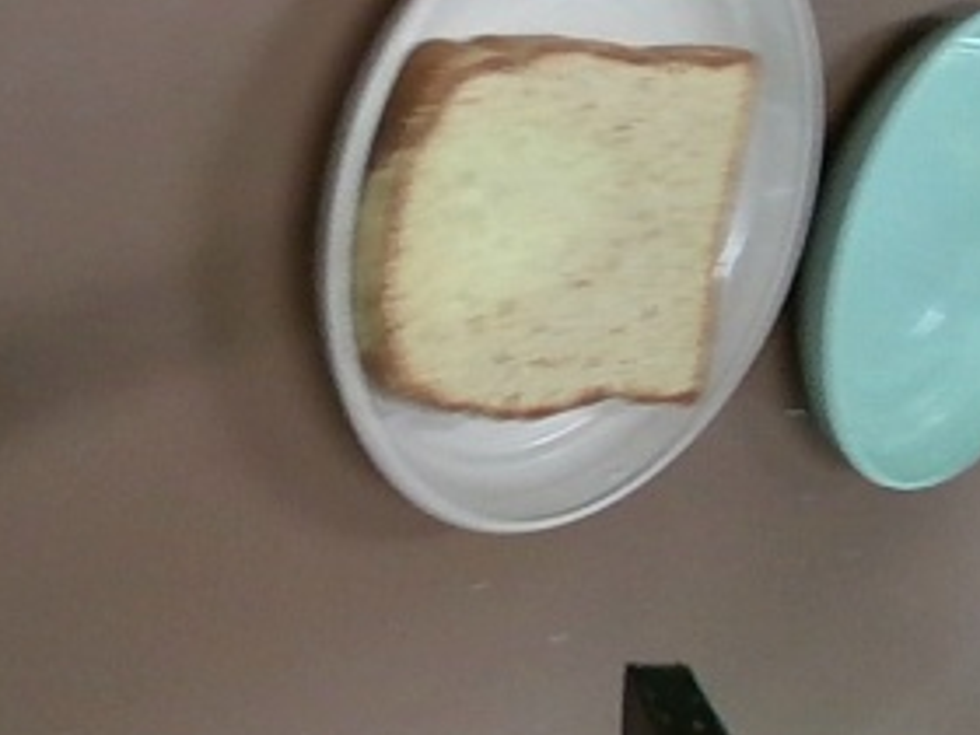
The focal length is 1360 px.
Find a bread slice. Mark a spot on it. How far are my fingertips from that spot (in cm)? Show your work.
Where the fingertips would meet: pixel (227, 692), depth ~ 16.4 cm
Bread slice: pixel (554, 173), depth ~ 36.7 cm
Ahead = object depth - fingertip depth = 36.7 - 16.4 = 20.3 cm
Right of the fingertips ~ 7.6 cm
Down from the fingertips ~ -6.4 cm
Distance = sqrt(ahead**2 + right**2 + down**2) = sqrt(20.3**2 + 7.6**2 + (-6.4)**2) = 22.6 cm
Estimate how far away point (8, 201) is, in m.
0.31
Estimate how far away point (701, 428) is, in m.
0.45
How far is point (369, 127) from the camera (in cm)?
34.4
